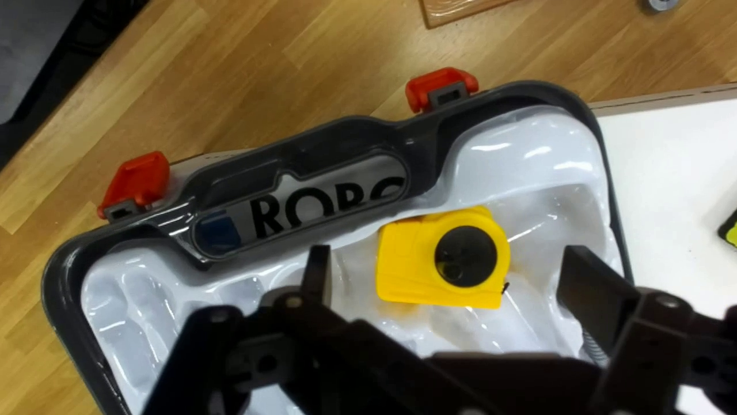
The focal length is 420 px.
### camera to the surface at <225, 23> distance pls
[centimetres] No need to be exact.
32 centimetres

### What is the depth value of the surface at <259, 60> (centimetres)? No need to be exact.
33 centimetres

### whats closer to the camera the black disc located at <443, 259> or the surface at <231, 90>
The black disc located at <443, 259>

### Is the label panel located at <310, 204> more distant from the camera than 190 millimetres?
Yes

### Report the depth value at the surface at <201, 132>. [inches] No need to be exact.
14 inches

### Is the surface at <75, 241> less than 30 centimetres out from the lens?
Yes

